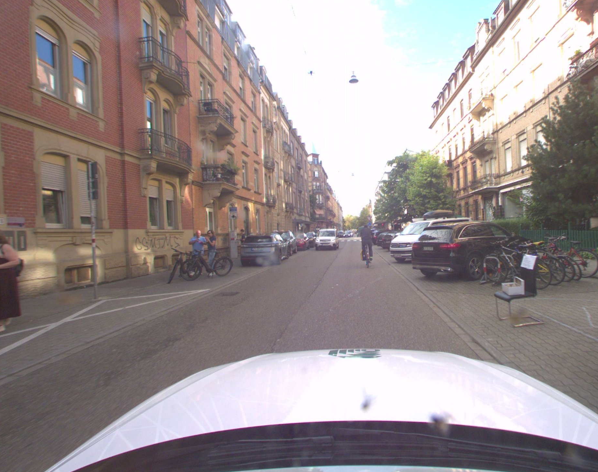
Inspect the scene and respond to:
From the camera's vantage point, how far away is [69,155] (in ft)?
33.7

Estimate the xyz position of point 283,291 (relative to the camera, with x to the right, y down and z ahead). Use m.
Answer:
(-0.33, 1.43, 8.37)

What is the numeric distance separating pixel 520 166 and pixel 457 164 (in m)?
13.5

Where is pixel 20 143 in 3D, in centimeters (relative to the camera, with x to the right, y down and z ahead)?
(-667, -227, 895)

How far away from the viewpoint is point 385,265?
13513mm

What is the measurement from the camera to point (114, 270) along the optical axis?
1157 centimetres

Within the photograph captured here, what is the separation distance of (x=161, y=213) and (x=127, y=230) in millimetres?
2226

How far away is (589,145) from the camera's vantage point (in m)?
9.12

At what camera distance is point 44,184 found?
9741 millimetres

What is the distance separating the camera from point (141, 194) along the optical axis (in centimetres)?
1296

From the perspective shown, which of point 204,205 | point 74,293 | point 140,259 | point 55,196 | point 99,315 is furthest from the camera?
point 204,205

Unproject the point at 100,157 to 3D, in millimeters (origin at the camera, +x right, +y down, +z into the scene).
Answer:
(-6270, -2548, 11412)

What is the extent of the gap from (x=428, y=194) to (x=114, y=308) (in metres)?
28.6

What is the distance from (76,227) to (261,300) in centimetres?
653

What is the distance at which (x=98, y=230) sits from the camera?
11.0 m

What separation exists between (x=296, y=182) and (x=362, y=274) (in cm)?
3602

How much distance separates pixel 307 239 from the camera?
92.7ft

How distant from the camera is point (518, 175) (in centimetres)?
2010

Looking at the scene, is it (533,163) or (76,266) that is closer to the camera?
(76,266)

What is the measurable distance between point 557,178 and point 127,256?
16.1 metres

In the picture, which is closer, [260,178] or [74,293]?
[74,293]

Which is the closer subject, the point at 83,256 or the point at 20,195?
the point at 20,195

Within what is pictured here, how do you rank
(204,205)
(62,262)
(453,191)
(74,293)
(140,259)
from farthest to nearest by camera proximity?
1. (453,191)
2. (204,205)
3. (140,259)
4. (62,262)
5. (74,293)
